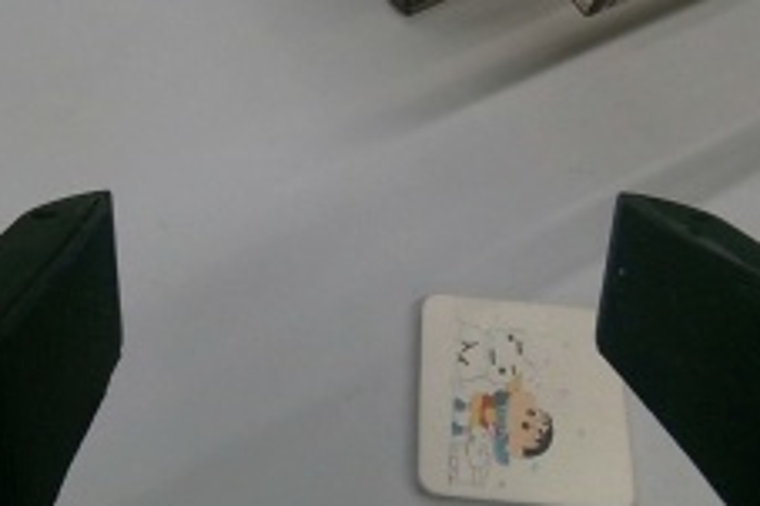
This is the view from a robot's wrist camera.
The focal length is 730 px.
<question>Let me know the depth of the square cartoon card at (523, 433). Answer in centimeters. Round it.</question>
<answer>20</answer>
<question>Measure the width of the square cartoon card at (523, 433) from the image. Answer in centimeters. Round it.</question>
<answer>6</answer>
